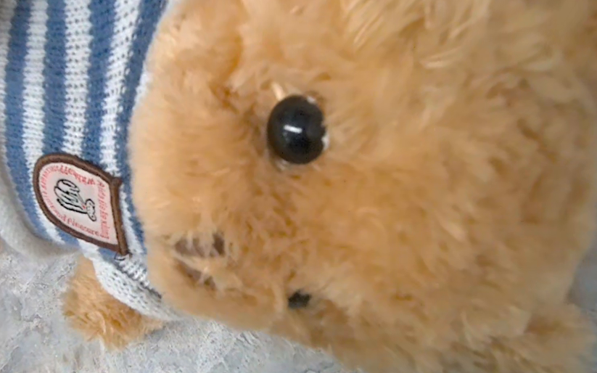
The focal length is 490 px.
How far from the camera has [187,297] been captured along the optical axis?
0.093m

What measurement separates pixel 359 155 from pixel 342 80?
0.039 feet

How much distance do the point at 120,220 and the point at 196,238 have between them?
32 millimetres

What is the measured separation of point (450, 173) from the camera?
0.083 m

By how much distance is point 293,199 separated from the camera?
3.47 inches

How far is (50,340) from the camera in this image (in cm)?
21.8

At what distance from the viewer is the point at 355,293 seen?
88 mm

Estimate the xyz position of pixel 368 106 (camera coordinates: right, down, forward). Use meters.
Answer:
(0.010, -0.012, 0.084)

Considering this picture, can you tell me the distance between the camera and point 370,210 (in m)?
0.085

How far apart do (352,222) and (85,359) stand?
17.8 centimetres

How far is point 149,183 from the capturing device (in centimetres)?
8.9

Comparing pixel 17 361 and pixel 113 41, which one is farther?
pixel 17 361

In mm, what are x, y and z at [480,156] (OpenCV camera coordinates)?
(26, -4, 83)

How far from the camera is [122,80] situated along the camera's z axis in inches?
3.93

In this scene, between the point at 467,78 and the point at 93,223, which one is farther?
the point at 93,223

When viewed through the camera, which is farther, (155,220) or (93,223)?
(93,223)

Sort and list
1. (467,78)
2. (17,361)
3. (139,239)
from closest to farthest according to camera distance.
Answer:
(467,78) < (139,239) < (17,361)

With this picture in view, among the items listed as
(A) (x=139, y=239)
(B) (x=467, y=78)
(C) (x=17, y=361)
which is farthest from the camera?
(C) (x=17, y=361)

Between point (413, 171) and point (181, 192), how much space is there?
39 mm

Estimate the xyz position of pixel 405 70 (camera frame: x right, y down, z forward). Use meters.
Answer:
(0.016, -0.017, 0.082)

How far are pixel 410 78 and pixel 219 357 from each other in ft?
0.489

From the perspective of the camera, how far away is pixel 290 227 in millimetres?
88
